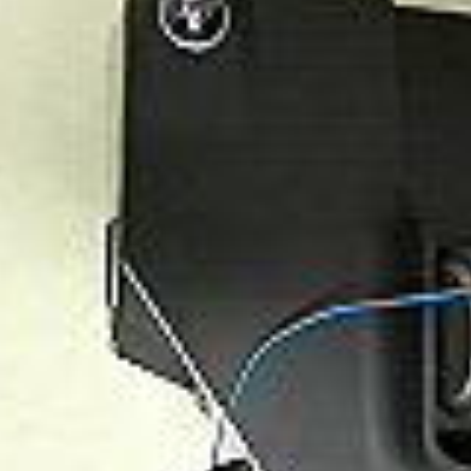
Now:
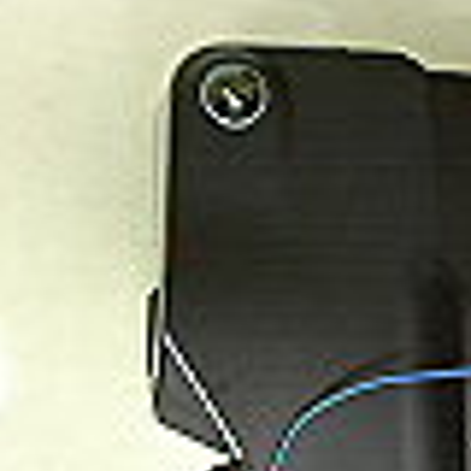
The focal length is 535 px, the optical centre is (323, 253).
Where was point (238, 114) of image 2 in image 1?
[197, 37]
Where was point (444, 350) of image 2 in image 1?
[403, 279]
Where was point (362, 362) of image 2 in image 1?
[323, 290]
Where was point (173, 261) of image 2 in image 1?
[130, 188]
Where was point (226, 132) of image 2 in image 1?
[185, 55]
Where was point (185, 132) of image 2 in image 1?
[142, 54]
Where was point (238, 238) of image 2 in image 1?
[198, 165]
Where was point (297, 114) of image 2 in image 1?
[259, 39]
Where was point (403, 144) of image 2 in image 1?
[367, 74]
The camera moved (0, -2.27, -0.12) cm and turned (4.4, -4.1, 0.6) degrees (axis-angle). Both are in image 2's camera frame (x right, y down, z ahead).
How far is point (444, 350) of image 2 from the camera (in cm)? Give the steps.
Match in image 1: (403, 279)
Lens distortion: small
Corrected for the turn = (403, 279) rotated by (-4.4, 4.1, -0.6) degrees = (444, 320)
Disparity in y = 320 - 350 = -30 px
Pixels from centre = 320 - 253 = 67 px
Depth = (focal length * move down - pixels from centre * move ahead) / disparity = (535 * (-2.27) - 67 * (-0.12)) / (-30) = (-1214.45 - (-8.04)) / (-30) = -1206.41 / (-30) = 40.2 cm
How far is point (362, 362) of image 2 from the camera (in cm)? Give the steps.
Match in image 1: (323, 290)
Lens distortion: small
Corrected for the turn = (323, 290) rotated by (-4.4, 4.1, -0.6) degrees = (362, 332)
Disparity in y = 332 - 362 = -30 px
Pixels from centre = 332 - 253 = 79 px
Depth = (focal length * move down - pixels from centre * move ahead) / disparity = (535 * (-2.27) - 79 * (-0.12)) / (-30) = (-1214.45 - (-9.48)) / (-30) = -1204.97 / (-30) = 40.2 cm
